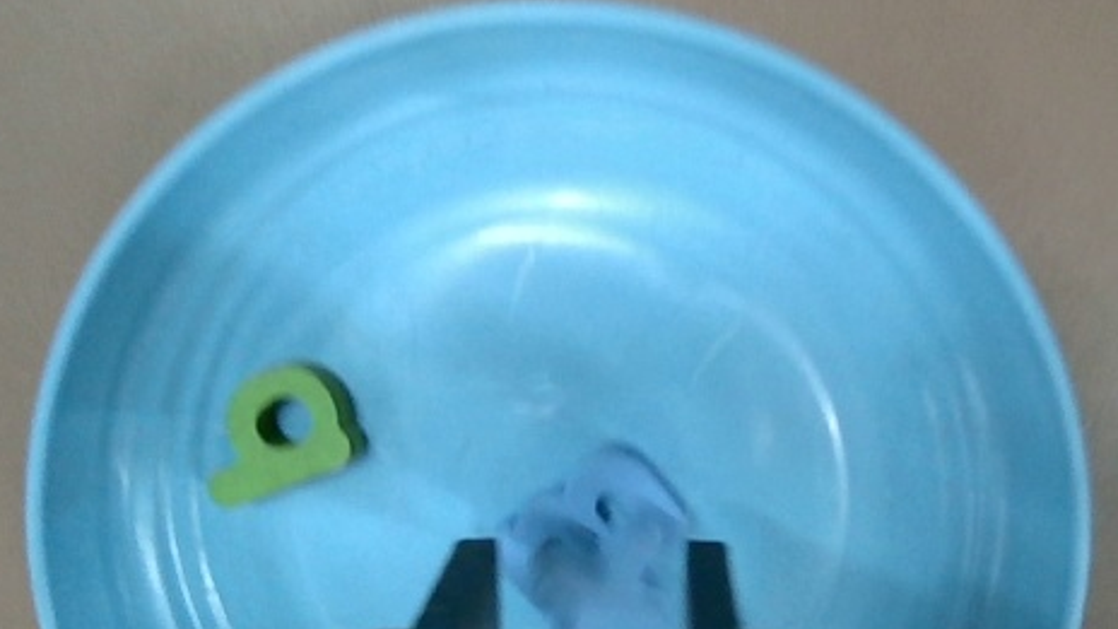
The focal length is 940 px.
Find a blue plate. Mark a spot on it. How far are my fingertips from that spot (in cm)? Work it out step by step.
Where the fingertips would meet: at (587, 628), depth: about 16.4 cm
Blue plate: at (567, 227), depth: about 18.6 cm
Forward = object depth - fingertip depth = 18.6 - 16.4 = 2.2 cm
Right of the fingertips: about -0.5 cm
Down from the fingertips: about -7.2 cm
Straight-line distance = sqrt(forward^2 + right^2 + down^2) = sqrt(2.2^2 + (-0.5)^2 + (-7.2)^2) = 7.5 cm
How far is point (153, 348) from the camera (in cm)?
18.0
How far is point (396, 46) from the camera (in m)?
0.168
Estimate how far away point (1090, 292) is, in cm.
19.2
